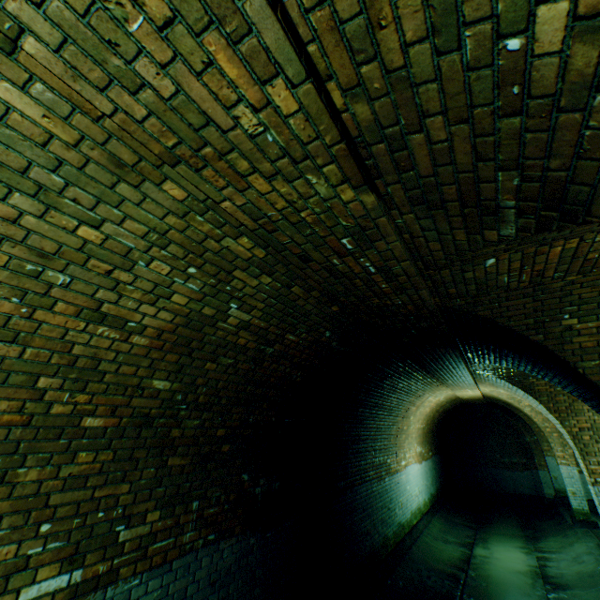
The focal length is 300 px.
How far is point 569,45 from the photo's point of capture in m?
0.90

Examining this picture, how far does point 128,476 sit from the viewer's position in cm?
268

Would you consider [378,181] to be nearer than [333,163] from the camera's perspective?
No

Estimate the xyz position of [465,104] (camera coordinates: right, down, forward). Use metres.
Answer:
(0.66, -0.78, 1.20)

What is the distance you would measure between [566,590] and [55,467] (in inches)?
416

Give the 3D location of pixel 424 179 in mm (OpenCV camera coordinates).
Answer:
(692, -671, 1672)

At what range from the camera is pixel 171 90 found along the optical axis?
1174mm

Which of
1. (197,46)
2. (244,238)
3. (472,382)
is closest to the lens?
(197,46)

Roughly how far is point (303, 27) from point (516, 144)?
3.25 ft

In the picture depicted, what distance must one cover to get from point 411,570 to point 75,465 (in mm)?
8610

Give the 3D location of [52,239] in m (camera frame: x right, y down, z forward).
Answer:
(-1.42, -0.35, 1.72)

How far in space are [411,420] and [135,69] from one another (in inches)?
465

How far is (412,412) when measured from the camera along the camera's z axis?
34.2 ft

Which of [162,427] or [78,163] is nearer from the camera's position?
[78,163]

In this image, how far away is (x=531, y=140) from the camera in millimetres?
1238

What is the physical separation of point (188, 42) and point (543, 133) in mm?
1374

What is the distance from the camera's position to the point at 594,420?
7074mm

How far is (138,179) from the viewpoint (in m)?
1.66

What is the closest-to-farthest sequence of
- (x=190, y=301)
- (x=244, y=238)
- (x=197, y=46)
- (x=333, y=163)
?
(x=197, y=46)
(x=333, y=163)
(x=244, y=238)
(x=190, y=301)

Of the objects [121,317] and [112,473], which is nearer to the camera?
[121,317]

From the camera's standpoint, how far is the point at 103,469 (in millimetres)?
2508

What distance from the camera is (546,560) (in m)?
8.43

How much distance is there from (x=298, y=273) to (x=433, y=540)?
11166mm
